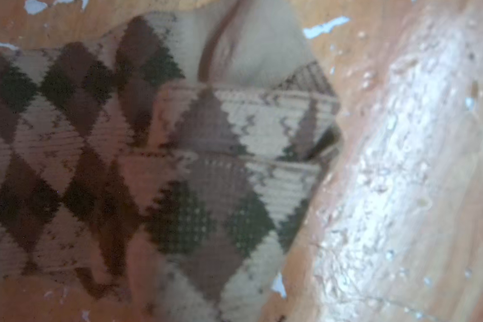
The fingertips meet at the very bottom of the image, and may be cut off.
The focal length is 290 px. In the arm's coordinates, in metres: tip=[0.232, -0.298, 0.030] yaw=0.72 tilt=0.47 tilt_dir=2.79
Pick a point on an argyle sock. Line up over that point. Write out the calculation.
Argyle sock: pixel (71, 155)
Going straight down, the gripper lands at: (207, 290)
Error right in the image ≈ -0.051 m
Error up in the image ≈ 0.049 m
Image right, in the arm's axes = (cos(yaw), sin(yaw)) = (cos(0.72), sin(0.72)) = (0.752, 0.659)
Image up, in the arm's axes = (-sin(yaw), cos(yaw)) = (-0.659, 0.752)
Move = error right × image right + error up × image up = -0.051 × (0.752, 0.659) + 0.049 × (-0.659, 0.752) = (-0.071, 0.003) m
New position = tip + move = (0.232, -0.298) + (-0.071, 0.003) = (0.161, -0.295) m
Length of the move = √((-0.071)² + 0.003²) = 0.071 m
Already lined up (within 0.02 m)? 0.071 ≥ 0.02, so no
